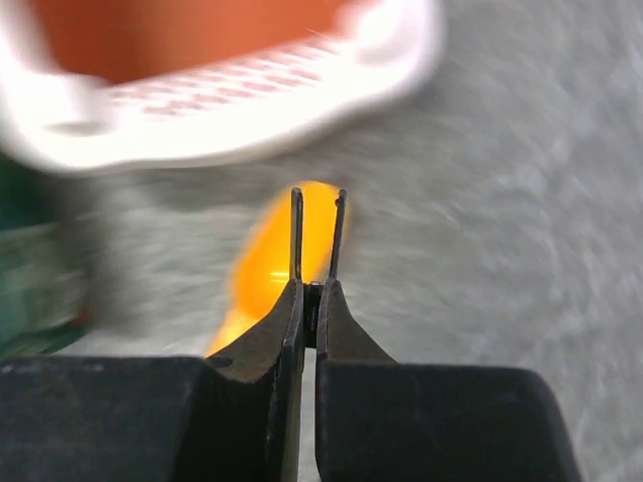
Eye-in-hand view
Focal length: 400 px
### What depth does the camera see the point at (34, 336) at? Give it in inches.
Close to 10.9 in.

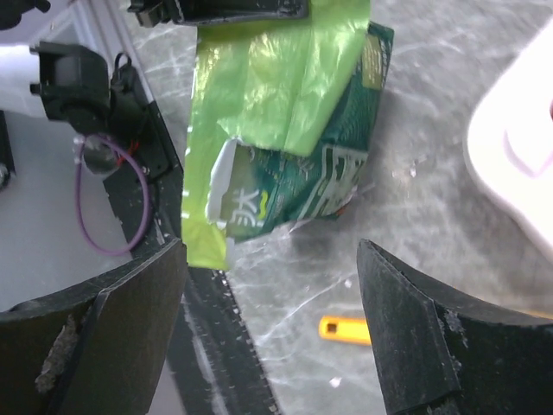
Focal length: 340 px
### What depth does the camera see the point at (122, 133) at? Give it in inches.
Close to 18.4 in.

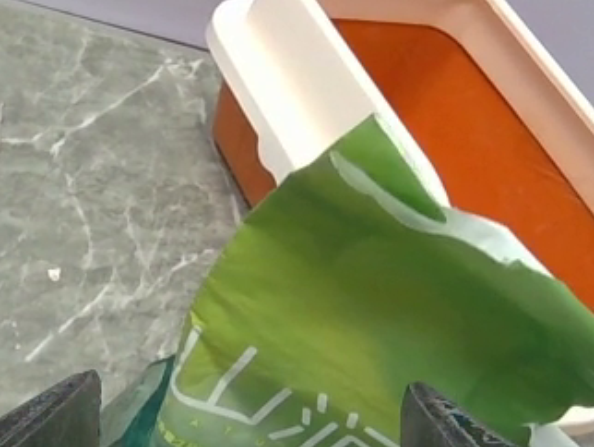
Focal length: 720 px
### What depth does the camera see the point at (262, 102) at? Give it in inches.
Close to 19.5 in.

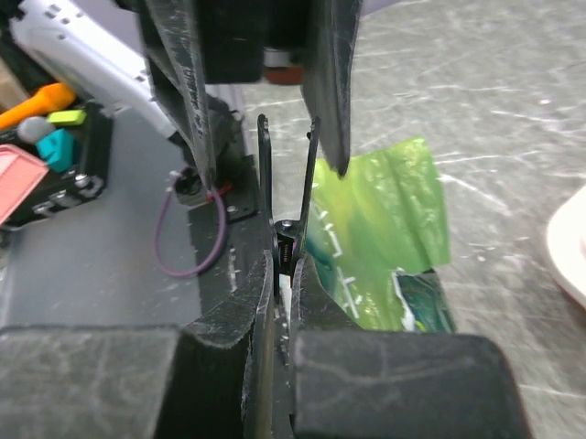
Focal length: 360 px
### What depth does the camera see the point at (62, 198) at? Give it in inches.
Close to 24.7 in.

